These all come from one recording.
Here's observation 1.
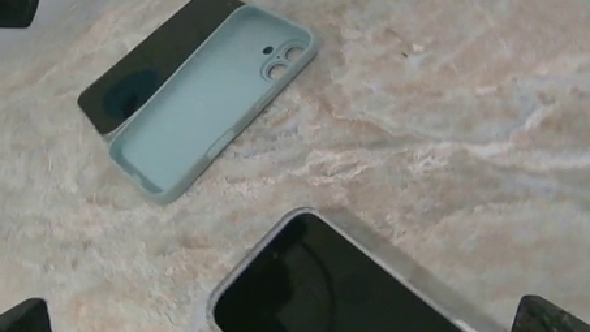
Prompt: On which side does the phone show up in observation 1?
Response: Left

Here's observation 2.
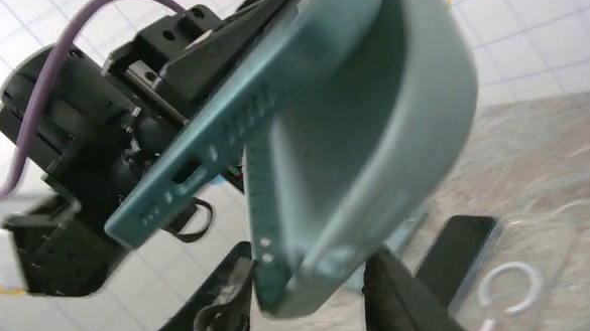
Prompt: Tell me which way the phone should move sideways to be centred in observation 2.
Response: Left

